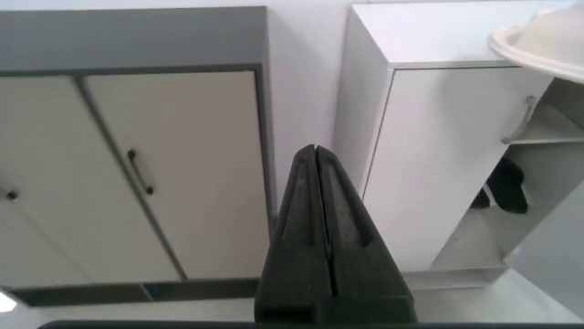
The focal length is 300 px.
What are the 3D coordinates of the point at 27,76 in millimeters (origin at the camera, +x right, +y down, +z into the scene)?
(-342, -118, 380)

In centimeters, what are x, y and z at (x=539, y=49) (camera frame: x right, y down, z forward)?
(27.7, -13.1, 32.6)

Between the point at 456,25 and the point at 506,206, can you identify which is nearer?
the point at 456,25

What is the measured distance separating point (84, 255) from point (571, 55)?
89.6 cm

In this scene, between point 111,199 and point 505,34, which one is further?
point 111,199

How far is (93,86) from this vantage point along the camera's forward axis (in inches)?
15.51

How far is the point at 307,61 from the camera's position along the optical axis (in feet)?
2.167

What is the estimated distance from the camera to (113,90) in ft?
1.310

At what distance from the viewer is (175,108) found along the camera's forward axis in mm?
425

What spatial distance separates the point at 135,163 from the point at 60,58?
6.94 inches

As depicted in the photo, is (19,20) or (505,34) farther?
(19,20)

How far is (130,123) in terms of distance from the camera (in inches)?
17.19

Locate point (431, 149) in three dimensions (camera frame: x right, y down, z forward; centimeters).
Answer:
(23.7, -3.1, 50.0)

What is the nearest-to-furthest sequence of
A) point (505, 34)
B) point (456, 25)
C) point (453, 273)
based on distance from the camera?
1. point (505, 34)
2. point (456, 25)
3. point (453, 273)

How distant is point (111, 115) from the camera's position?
16.74 inches

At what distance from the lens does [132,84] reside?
0.396 meters

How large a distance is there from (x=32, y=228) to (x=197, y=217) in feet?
1.091

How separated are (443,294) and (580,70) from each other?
0.776 meters

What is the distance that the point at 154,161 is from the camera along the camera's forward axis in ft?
1.605

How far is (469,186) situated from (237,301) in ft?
2.240

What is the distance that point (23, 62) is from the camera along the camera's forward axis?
393mm

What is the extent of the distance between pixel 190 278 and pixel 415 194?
591 mm

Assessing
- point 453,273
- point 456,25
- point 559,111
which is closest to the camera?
point 456,25
